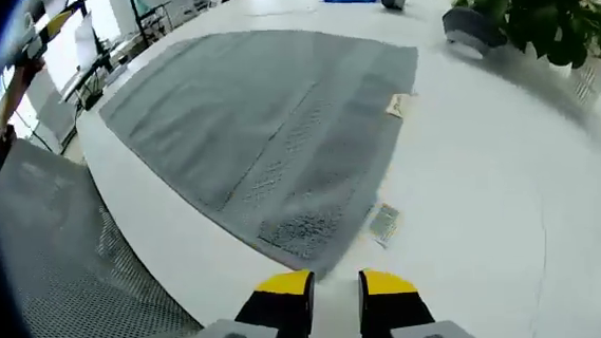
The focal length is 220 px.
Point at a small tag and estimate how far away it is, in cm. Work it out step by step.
Pixel: (384, 223)
Opposite edges: (372, 219), (395, 231)
Span in pixels = sqrt((395 - 372)^2 + (231 - 219)^2) = 26 px
Actual span ≈ 1.8 cm
Distance = focal length * actual span / span in pixels = 220 * 1.8 / 26 = 15.2 cm
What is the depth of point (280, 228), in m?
0.152
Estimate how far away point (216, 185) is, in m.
0.177
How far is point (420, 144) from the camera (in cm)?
18.6
